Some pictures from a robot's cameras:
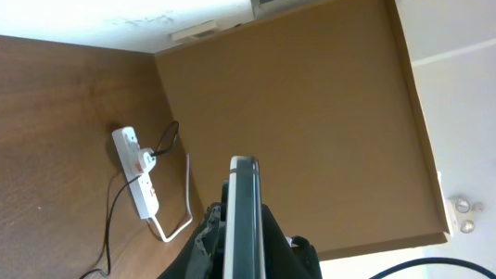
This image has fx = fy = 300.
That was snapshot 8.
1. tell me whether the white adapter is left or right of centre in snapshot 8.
left
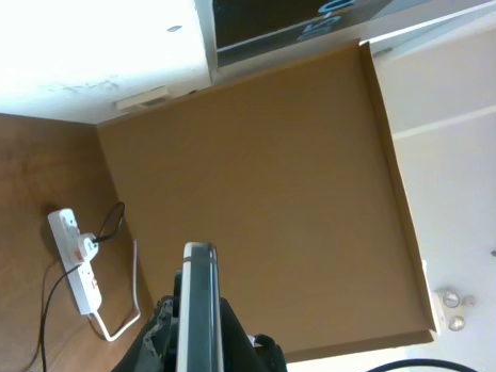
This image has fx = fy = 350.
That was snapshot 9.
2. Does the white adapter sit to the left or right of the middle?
left
